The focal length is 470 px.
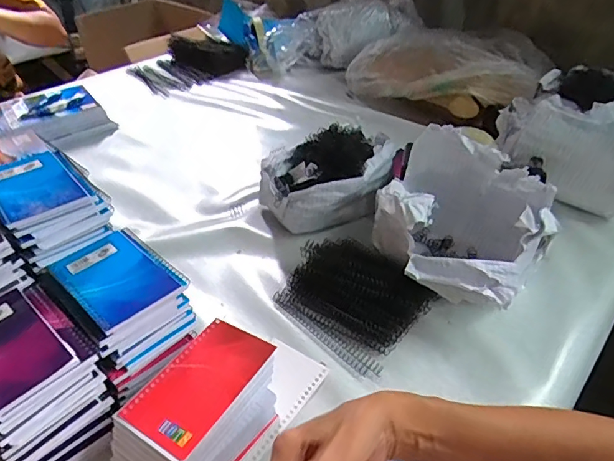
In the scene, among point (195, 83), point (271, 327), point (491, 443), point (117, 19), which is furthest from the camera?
point (117, 19)

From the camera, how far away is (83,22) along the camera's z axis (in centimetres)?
166.2

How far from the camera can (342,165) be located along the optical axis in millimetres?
644

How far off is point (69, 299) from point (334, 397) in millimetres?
281

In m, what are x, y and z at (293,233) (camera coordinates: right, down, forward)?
(-0.020, 0.005, 0.692)

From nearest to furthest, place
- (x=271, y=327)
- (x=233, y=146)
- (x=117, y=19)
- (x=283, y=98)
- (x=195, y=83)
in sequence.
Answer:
(x=271, y=327) → (x=233, y=146) → (x=283, y=98) → (x=195, y=83) → (x=117, y=19)

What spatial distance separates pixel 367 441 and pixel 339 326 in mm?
225

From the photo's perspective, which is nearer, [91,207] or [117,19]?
[91,207]

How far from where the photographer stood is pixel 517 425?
361mm

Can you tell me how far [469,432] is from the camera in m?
0.357

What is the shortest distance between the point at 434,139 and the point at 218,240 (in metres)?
0.341

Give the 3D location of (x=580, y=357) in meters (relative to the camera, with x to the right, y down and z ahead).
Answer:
(0.311, 0.144, 0.534)

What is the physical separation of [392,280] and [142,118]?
803mm

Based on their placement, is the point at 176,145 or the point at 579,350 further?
the point at 176,145

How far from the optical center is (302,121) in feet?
3.477

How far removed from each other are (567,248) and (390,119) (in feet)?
1.467

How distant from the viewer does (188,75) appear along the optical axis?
126.2 centimetres

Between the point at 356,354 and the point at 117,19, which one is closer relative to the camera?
the point at 356,354

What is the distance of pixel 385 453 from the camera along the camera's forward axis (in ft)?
1.147

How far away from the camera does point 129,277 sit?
1.557 feet

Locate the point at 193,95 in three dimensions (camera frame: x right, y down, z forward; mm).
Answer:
(-283, -338, 1177)

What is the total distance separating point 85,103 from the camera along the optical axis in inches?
39.42

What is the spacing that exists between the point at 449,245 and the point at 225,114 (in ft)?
1.890
